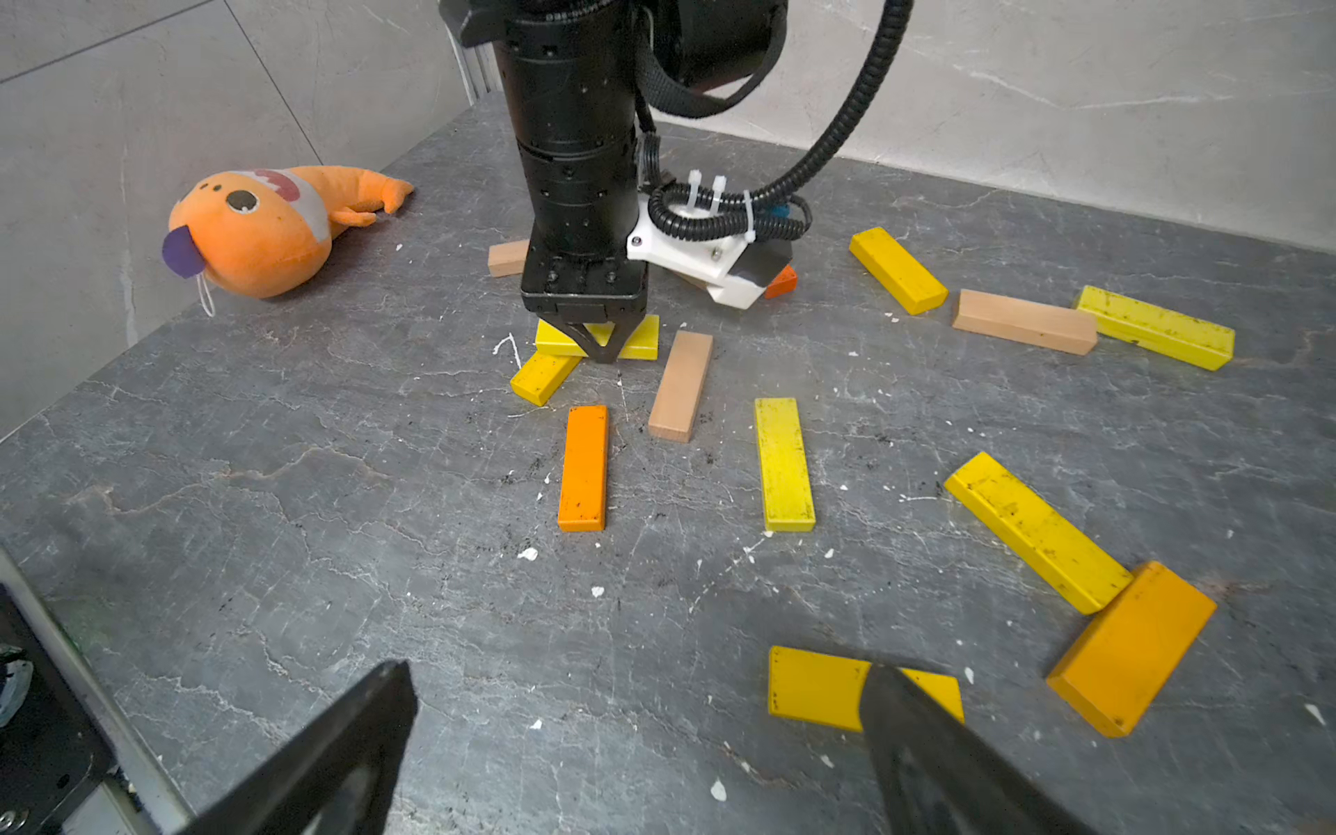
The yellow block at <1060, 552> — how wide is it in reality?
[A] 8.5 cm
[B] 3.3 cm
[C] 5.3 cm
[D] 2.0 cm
B
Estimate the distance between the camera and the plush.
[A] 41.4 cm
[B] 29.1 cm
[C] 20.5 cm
A
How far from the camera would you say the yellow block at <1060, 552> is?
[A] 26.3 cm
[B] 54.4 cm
A
